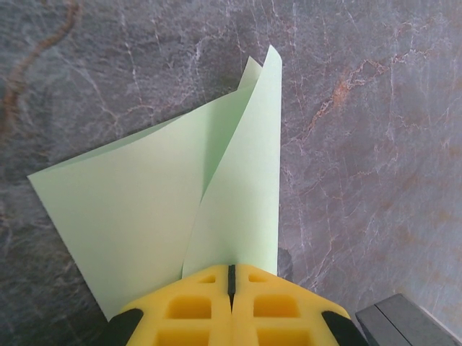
The distance from the camera to the paper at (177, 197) comes out to 7.8 centimetres.
Relative to the jaws, the side-to-side position of the paper is 1.5 centimetres to the left.
The vertical component of the paper's offset from the gripper axis, in the wrist image, is 3.2 centimetres up.
